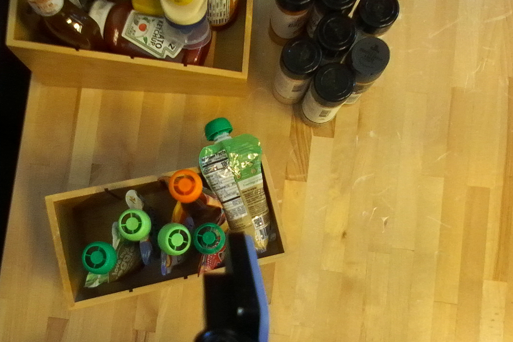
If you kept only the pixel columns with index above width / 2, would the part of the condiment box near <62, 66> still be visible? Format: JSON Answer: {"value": "no"}
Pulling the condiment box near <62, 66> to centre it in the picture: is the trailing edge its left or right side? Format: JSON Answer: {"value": "left"}
